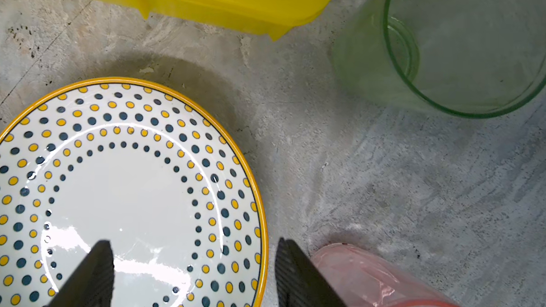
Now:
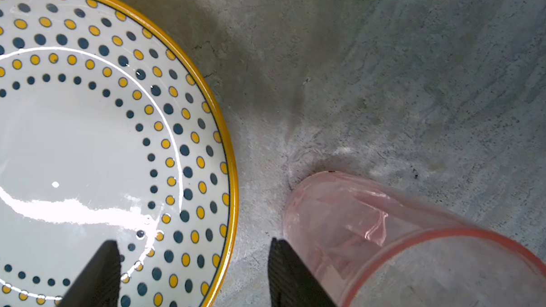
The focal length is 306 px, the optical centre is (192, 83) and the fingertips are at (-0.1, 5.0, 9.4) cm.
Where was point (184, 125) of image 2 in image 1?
[226, 193]
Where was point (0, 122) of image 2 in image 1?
[85, 175]
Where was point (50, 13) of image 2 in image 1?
[135, 100]
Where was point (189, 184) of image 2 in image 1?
[227, 242]
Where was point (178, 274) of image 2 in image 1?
out of view
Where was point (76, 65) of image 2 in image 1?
[147, 137]
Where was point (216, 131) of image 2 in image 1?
[253, 202]
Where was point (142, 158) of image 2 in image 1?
[190, 215]
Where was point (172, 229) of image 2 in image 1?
[210, 278]
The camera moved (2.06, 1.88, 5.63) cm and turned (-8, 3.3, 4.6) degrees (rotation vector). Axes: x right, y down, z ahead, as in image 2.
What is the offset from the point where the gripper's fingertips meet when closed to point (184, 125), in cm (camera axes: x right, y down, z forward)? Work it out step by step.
In image 1: (226, 193)
Lens distortion: small
Without the rotation = (226, 193) rotated by (8, -3.3, -4.6) degrees = (214, 144)
Parallax in x = 214 - 184 = 30 px
Pixels from centre = 214 - 192 = 22 px
Depth = (focal length × move right - pixels from centre × move ahead) / parallax = (306 × 2.06 - 22 × 5.63) / 30 = (630.36 - 123.86) / 30 = 506.5 / 30 = 16.9 cm
Right of the camera = (x - centre x) × depth / focal length = (184 - 192) × 16.9 / 306 = -0.4 cm
Down from the camera = (y - centre y) × depth / focal length = (125 - 83) × 16.9 / 306 = 2.3 cm
Offset = (right, down, depth) - fingertips = (-0.4, 2.3, 16.9) - (-0.1, 5.0, 9.4) = (-0.3, -2.7, 7.5) cm
If I closed now, would that point be between the fingertips? no
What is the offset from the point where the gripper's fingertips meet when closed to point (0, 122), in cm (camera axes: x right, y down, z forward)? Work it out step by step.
In image 1: (85, 175)
Lens distortion: small
Without the rotation = (85, 175) rotated by (8, -3.3, -4.6) degrees = (75, 140)
Parallax in x = 75 - 0 = 75 px
Pixels from centre = 75 - 192 = -117 px
Depth = (focal length × move right - pixels from centre × move ahead) / parallax = (306 × 2.06 - (-117) × 5.63) / 75 = (630.36 - (-658.71)) / 75 = 1289.07 / 75 = 17.2 cm
Right of the camera = (x - centre x) × depth / focal length = (0 - 192) × 17.2 / 306 = -10.8 cm
Down from the camera = (y - centre y) × depth / focal length = (122 - 83) × 17.2 / 306 = 2.2 cm
Offset = (right, down, depth) - fingertips = (-10.8, 2.2, 17.2) - (-0.1, 5.0, 9.4) = (-10.7, -2.8, 7.8) cm
If I closed now, would that point be between the fingertips? no
